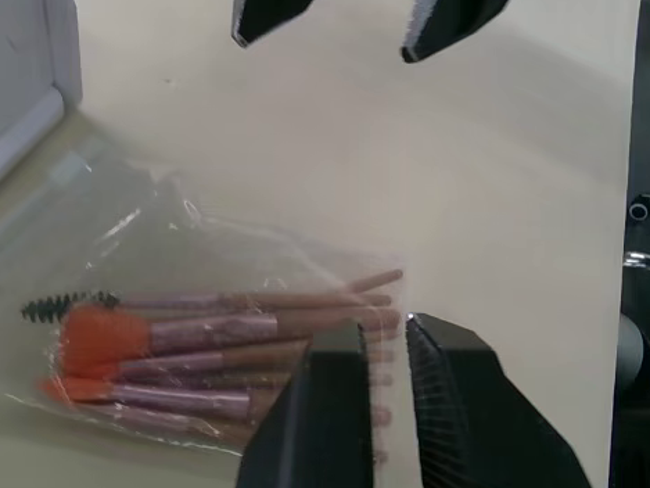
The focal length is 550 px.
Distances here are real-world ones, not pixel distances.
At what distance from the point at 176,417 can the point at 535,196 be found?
0.190 m

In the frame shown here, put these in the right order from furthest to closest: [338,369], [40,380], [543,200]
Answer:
[543,200] > [40,380] > [338,369]

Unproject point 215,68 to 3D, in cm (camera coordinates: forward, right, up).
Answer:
(24.0, -4.7, 7.5)

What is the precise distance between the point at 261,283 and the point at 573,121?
0.206 metres

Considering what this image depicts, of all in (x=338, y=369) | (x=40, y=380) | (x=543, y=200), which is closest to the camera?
(x=338, y=369)

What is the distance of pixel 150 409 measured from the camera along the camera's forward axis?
157mm

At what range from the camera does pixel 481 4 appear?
13.2 cm

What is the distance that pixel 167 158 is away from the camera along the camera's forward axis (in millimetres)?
208

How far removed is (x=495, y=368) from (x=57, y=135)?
0.596 feet

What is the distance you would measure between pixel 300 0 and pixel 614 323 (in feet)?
0.610

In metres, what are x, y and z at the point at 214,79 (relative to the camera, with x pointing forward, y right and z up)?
(0.236, -0.047, 0.069)

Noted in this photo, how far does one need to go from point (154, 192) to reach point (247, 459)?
0.489 feet

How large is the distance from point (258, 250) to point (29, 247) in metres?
0.074

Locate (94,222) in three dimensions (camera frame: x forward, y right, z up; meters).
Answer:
(0.187, -0.078, 0.007)

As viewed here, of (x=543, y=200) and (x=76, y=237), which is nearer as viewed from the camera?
(x=76, y=237)

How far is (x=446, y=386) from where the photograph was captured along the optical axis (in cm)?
7.1

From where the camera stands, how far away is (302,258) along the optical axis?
20.3cm

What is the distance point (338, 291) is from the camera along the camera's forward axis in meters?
0.200

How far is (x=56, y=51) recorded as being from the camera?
0.175 meters

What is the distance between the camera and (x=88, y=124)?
0.206m

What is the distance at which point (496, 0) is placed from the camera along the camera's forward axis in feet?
0.440

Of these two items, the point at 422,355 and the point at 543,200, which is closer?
the point at 422,355

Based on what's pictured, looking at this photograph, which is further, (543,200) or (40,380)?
(543,200)
